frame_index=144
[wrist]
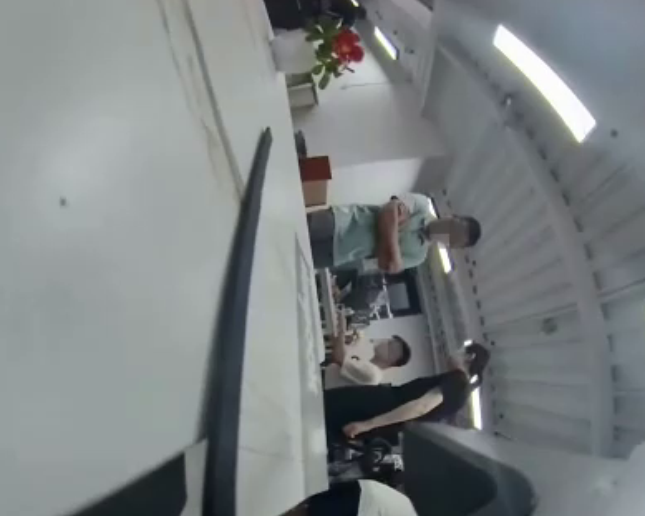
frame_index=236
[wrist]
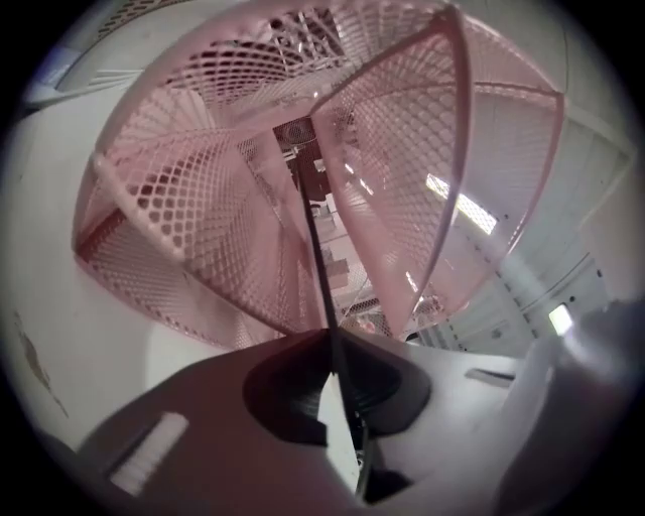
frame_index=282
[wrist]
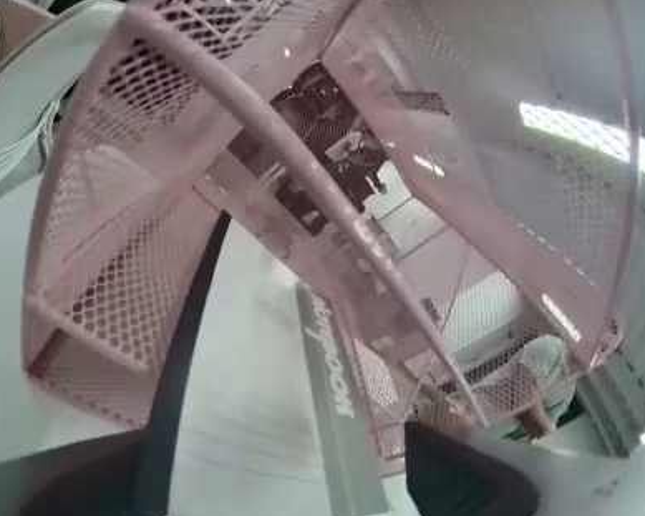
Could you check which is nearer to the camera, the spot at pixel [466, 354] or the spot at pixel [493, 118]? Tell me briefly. Should be the spot at pixel [493, 118].
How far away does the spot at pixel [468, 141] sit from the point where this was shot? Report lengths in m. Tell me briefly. I'd say 2.97 m.
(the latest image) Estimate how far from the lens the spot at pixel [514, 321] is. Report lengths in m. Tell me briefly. Depth: 3.60 m.
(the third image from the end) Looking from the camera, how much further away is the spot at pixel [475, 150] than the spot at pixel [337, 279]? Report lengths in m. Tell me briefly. Just about 0.81 m.
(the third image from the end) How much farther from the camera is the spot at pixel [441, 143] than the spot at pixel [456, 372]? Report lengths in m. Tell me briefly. The spot at pixel [441, 143] sits 2.41 m further back.
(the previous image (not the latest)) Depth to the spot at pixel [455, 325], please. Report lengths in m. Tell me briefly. I'd estimate 2.48 m.
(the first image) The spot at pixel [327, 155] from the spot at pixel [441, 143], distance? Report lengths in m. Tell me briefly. Somewhere around 1.67 m.
